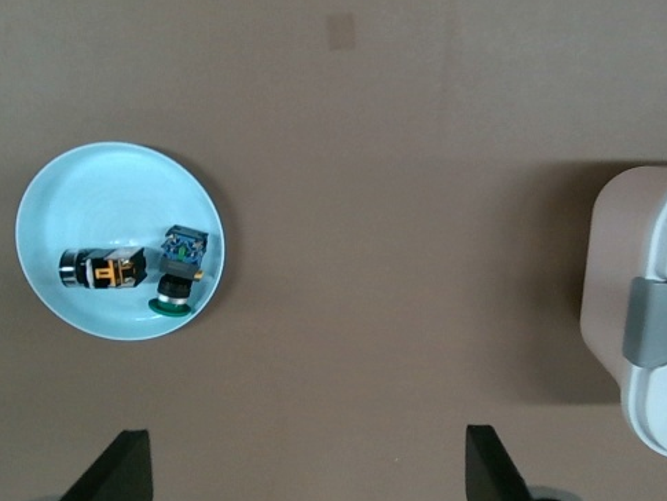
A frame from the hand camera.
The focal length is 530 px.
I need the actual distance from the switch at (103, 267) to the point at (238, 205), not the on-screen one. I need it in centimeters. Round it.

13 cm

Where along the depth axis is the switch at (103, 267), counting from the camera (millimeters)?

470 mm

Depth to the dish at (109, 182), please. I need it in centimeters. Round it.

48 cm

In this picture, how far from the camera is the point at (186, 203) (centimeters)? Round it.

49 cm

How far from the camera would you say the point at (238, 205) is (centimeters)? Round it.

50 cm

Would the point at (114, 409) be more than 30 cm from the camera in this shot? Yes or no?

Yes

